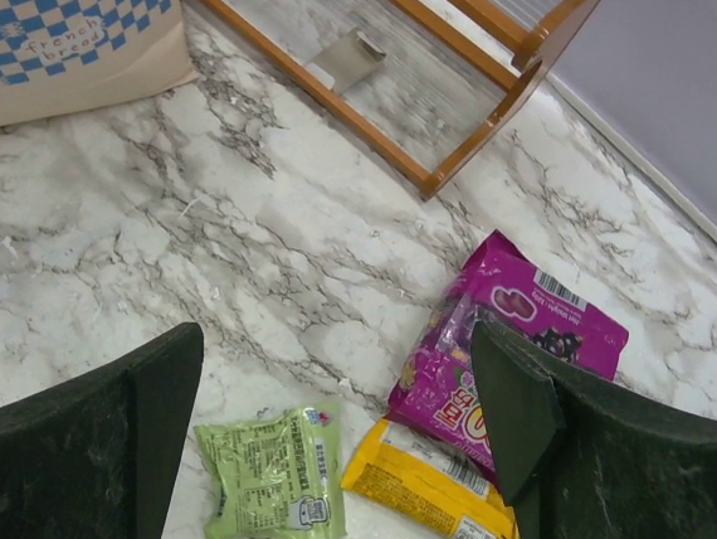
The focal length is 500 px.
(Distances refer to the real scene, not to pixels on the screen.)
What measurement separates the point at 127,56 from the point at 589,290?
43.7 centimetres

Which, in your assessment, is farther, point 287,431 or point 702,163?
point 702,163

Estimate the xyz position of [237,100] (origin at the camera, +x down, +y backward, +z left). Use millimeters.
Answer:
(-159, -464, 114)

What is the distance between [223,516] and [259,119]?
1.089 ft

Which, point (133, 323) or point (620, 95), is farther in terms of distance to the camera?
point (620, 95)

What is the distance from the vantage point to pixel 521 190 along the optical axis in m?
0.491

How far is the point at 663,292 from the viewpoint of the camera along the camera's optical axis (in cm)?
47.7

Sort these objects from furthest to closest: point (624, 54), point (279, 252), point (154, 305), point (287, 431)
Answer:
1. point (624, 54)
2. point (279, 252)
3. point (154, 305)
4. point (287, 431)

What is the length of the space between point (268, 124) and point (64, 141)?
172 mm

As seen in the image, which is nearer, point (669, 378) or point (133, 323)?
point (133, 323)

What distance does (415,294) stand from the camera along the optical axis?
1.389 ft

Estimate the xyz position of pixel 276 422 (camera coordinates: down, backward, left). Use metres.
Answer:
(0.108, -0.351, 0.058)

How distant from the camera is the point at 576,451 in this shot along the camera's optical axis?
8.1 centimetres

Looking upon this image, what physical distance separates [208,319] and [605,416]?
341mm

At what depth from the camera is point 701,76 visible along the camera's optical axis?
47.0cm

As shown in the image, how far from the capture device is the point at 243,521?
31.6cm

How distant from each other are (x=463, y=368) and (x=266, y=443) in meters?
0.146

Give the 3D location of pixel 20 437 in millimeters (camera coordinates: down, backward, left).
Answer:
(23, -68, 47)

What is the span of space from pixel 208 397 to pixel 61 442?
11.68 inches

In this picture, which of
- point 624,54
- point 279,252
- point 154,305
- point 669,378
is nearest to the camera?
point 154,305

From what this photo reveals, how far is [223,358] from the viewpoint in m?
0.370

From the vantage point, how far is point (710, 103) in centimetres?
47.7

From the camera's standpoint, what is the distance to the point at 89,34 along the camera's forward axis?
31.9cm
